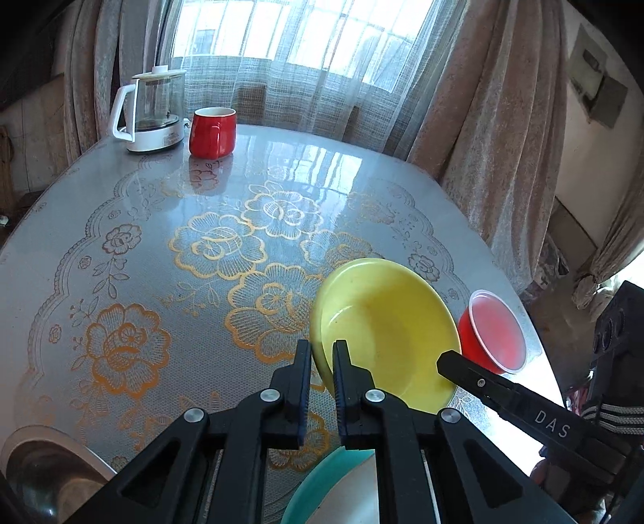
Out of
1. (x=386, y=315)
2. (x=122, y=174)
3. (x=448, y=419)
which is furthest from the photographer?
(x=122, y=174)

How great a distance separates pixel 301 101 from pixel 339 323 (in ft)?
2.823

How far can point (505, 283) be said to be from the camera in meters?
0.416

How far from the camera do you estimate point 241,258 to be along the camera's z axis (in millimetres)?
258

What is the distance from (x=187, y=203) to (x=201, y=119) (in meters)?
0.171

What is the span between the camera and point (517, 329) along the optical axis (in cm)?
24.7

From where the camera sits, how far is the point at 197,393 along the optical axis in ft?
0.528

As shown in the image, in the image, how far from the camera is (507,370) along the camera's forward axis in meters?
0.191

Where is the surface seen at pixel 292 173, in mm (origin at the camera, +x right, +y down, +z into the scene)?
(-49, -193, 414)

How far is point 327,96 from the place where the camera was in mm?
708

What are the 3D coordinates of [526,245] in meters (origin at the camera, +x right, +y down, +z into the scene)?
(1.089, -0.190, 0.959)

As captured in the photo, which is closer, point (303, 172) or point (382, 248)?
point (382, 248)

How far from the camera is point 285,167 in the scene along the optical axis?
42.4cm

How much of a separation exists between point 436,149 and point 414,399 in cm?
91.9

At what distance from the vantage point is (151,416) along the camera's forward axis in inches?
5.28

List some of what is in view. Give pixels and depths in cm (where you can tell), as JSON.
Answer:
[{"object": "red mug", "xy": [212, 131], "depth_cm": 33.2}, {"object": "red plastic bowl", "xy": [495, 331], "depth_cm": 27.0}, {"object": "yellow bowl", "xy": [387, 323], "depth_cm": 18.6}, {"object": "steel bowl", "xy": [40, 476]}, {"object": "teal plate", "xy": [318, 480]}]

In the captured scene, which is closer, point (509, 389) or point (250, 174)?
point (509, 389)

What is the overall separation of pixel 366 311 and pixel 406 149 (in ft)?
2.928
